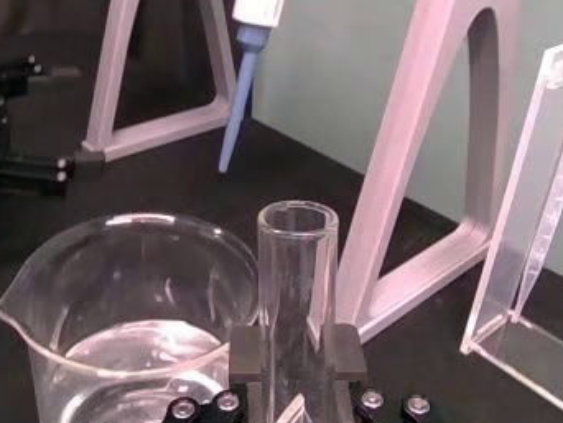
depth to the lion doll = No lion doll in this image
